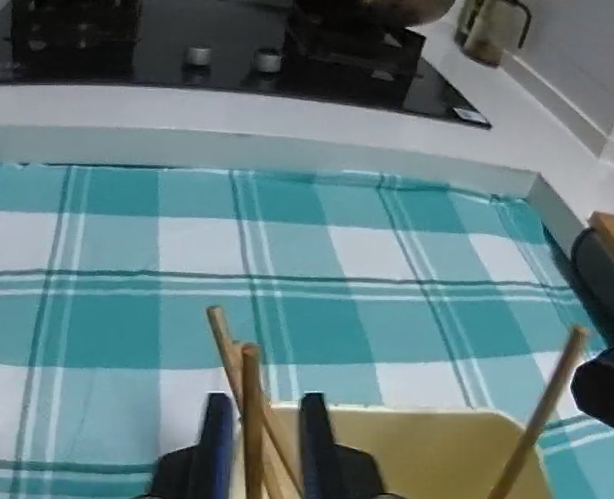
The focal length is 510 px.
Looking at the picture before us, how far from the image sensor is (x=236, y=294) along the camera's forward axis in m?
0.422

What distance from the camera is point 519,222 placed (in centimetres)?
64.0

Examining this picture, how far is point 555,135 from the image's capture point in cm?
78.7

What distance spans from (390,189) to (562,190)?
247mm

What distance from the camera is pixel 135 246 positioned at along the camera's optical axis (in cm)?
43.5

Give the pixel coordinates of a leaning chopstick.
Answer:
(531, 436)

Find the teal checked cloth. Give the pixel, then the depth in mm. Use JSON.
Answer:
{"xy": [16, 311], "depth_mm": 350}

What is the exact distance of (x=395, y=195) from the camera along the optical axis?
59.6cm

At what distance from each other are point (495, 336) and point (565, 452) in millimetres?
132

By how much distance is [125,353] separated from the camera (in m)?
0.352

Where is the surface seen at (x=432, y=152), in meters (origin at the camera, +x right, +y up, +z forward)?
(0.151, 0.116, 0.597)

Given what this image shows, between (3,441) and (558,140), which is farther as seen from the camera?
(558,140)

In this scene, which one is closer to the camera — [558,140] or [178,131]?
[178,131]

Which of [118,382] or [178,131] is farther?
[178,131]

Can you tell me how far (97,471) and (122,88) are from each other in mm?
421

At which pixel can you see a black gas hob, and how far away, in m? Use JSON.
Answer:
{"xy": [198, 53], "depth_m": 0.590}

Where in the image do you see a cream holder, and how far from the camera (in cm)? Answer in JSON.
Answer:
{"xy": [439, 452], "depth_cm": 24.8}

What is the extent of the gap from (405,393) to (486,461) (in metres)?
0.142

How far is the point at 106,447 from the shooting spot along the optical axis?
0.295 m

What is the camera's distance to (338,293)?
0.455 m

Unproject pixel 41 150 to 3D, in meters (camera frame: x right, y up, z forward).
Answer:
(-0.271, 0.105, 0.471)
